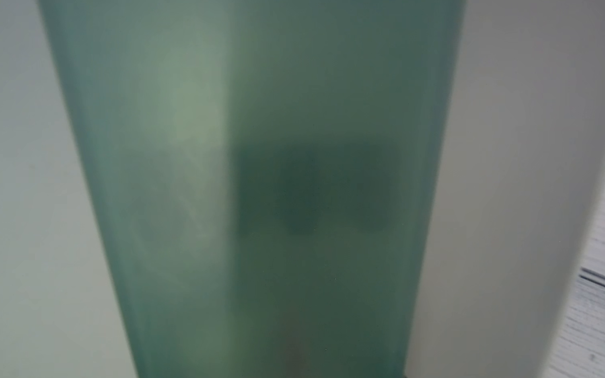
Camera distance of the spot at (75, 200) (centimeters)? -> Depth: 8.1 centimeters.
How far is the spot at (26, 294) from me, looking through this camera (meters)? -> I'd estimate 0.077 meters.
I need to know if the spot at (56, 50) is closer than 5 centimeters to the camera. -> No
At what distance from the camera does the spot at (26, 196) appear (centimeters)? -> Roughly 7.5 centimeters from the viewpoint.
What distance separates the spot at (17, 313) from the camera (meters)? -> Maybe 0.076 meters.
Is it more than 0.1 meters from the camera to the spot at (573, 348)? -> Yes
